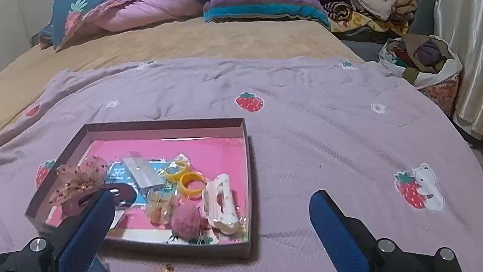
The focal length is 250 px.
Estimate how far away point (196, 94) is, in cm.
55.3
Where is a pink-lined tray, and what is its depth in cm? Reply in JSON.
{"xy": [215, 145], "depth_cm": 41.1}
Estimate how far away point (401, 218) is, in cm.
24.4
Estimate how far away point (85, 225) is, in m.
0.080
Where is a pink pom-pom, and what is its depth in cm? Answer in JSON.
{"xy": [186, 219], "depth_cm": 26.4}
